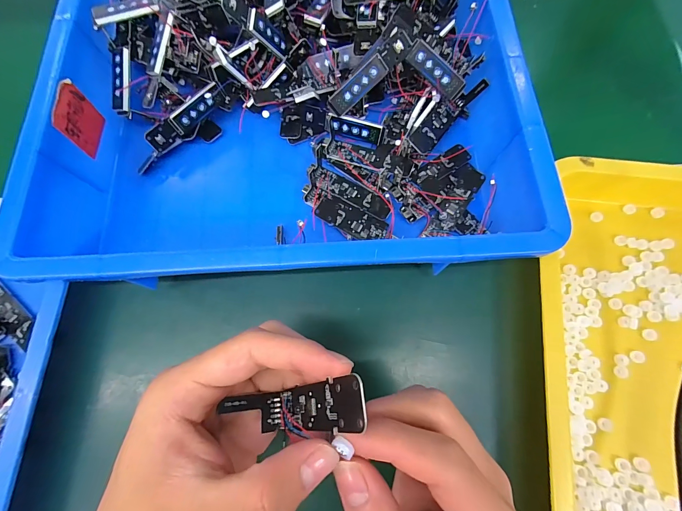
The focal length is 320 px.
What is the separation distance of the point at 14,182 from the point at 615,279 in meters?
0.445

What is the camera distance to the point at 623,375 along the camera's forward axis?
0.237m

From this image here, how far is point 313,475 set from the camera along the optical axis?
11.9 centimetres

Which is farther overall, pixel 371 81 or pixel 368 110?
pixel 368 110

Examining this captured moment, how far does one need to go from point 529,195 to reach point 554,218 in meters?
0.024

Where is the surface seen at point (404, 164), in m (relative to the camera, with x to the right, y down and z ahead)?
(0.055, -0.078, 0.276)

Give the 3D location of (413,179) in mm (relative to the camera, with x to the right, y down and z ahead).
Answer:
(63, -67, 279)

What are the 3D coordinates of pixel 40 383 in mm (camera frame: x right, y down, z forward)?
(-235, 100, 250)

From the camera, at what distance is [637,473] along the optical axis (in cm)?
22.1

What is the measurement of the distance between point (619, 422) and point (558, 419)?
0.207ft

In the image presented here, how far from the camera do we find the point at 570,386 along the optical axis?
9.32 inches

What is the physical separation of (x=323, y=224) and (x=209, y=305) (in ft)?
0.378

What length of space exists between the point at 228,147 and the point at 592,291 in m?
0.334

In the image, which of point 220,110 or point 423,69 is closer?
point 423,69

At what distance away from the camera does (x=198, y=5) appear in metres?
0.271

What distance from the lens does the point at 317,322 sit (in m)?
0.259

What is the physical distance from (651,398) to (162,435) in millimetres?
319

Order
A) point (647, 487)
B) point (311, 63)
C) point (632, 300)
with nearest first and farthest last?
point (647, 487), point (632, 300), point (311, 63)

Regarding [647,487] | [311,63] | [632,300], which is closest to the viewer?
[647,487]

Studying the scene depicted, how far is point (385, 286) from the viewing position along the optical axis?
10.40 inches

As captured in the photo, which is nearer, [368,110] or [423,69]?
[423,69]

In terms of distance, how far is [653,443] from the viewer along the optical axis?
22.6cm

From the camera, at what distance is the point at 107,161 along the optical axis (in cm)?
28.5
